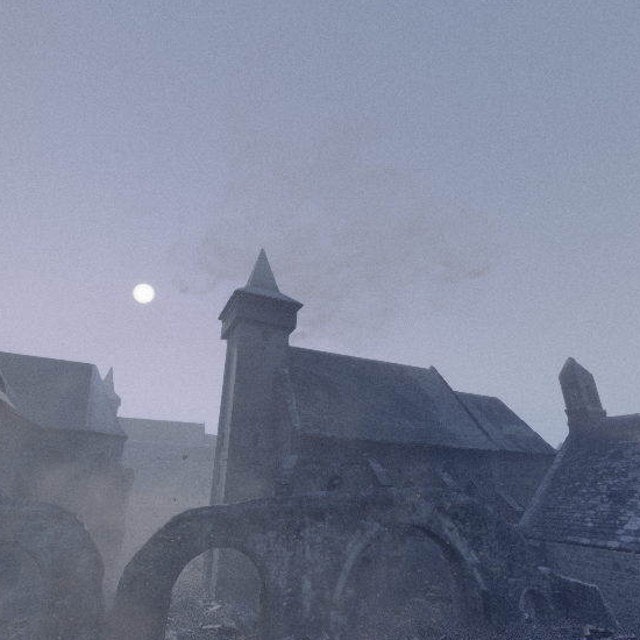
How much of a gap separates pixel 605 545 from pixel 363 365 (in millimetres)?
14631

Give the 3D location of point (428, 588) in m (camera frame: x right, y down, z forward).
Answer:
(5.08, 12.73, 17.50)

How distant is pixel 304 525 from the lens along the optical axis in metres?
12.6

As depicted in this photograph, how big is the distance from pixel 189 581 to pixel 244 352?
1229 centimetres

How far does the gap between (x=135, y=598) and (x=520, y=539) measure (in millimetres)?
14548

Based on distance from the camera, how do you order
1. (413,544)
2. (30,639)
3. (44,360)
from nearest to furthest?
(30,639)
(413,544)
(44,360)

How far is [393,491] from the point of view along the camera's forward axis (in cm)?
1434

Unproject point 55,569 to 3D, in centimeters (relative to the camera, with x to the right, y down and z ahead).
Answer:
(-794, 752, 1054)

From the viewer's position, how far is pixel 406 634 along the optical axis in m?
12.2

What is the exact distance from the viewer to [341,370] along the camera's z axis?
2413 cm

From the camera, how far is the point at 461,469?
2143 cm

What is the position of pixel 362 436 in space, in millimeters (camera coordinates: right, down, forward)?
(2096, 6011, 18809)

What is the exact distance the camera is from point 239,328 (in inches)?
848

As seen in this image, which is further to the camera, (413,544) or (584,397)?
(584,397)

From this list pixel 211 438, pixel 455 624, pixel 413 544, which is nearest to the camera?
pixel 455 624

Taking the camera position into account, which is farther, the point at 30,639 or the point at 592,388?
the point at 592,388

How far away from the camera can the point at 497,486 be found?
22.1 meters

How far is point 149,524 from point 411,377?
1042 inches

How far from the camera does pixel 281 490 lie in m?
15.7

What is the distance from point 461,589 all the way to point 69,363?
25.5m

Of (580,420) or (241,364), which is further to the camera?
(580,420)

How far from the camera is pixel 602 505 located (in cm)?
1812

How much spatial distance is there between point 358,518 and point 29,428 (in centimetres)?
1735
